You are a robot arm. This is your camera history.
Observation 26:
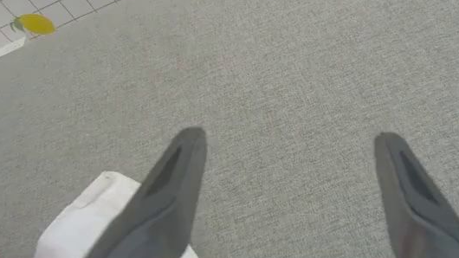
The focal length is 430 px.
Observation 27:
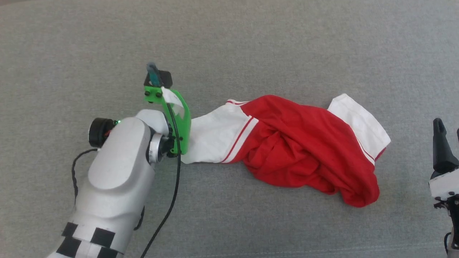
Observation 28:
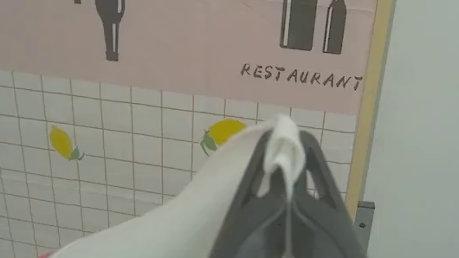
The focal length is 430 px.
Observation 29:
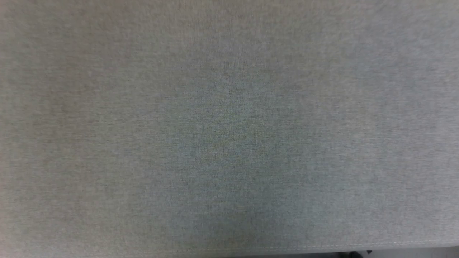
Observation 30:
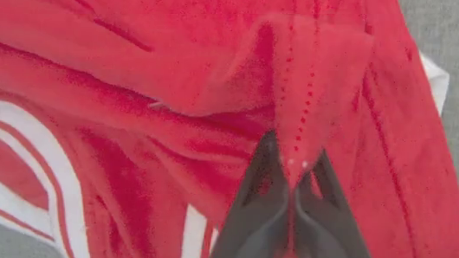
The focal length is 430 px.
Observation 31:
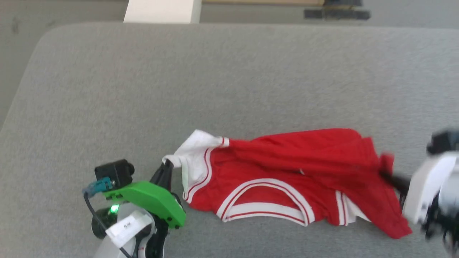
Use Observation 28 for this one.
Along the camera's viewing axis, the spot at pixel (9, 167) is 786 mm out.
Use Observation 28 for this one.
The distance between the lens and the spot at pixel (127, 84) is 671 mm.
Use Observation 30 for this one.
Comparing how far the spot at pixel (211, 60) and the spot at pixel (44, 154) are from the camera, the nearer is the spot at pixel (211, 60).
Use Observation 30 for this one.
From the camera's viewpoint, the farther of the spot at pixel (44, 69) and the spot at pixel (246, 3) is the spot at pixel (44, 69).
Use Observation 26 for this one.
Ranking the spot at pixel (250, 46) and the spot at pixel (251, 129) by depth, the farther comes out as the spot at pixel (250, 46).
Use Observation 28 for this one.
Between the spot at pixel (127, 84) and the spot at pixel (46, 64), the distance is 135 mm.
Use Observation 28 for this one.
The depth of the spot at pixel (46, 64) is 692 mm.
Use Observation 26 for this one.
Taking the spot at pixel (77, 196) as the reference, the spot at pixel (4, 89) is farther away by 118 mm.
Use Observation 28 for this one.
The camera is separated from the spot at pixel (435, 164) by 782 mm.
